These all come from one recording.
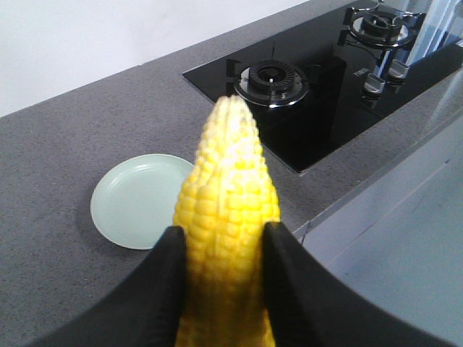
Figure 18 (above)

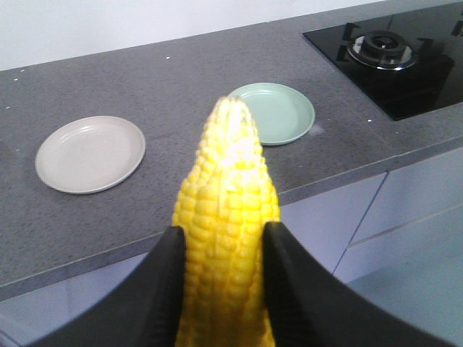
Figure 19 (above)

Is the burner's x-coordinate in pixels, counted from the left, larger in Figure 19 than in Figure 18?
Yes

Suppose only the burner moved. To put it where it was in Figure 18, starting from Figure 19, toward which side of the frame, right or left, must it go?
Left

